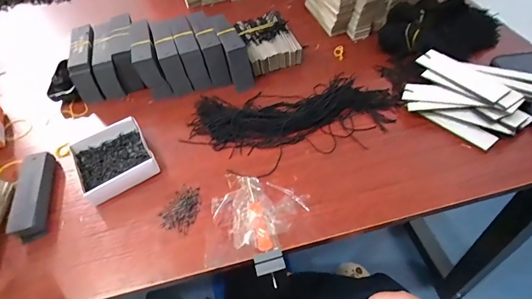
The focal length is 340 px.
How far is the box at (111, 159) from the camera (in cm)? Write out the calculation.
Endpoints: (78, 178), (147, 144)
Actual size ≈ 10.9 cm
Apparent size = √((147 - 78)² + (178 - 144)²) = 77 px
Depth = focal length · actual size / apparent size = 340 · 10.9 / 77 = 48.1 cm
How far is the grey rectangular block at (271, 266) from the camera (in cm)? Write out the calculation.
Endpoints: (266, 252), (276, 288)
Actual size ≈ 4.2 cm
Apparent size = √((276 - 266)² + (288 - 252)²) = 37 px
Depth = focal length · actual size / apparent size = 340 · 4.2 / 37 = 38.6 cm
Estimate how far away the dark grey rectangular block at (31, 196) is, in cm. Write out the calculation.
Endpoints: (41, 152), (25, 241)
Actual size ≈ 12.2 cm
Apparent size = √((41 - 25)² + (241 - 152)²) = 90 px
Depth = focal length · actual size / apparent size = 340 · 12.2 / 90 = 46.1 cm
